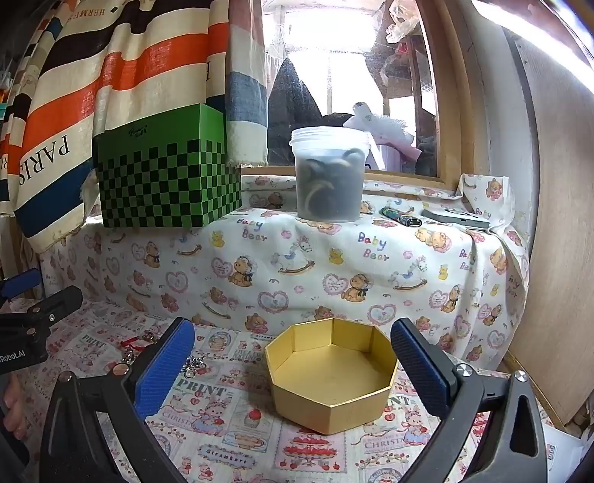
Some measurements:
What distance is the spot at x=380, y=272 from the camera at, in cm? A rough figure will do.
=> around 24 cm
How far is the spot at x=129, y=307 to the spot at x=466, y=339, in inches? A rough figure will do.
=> around 20 in
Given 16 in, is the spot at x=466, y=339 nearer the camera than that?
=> yes
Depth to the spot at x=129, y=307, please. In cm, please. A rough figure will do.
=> around 30 cm
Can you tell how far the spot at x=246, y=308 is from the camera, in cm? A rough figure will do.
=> around 27 cm
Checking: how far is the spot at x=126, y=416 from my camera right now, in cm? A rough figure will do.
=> around 4 cm
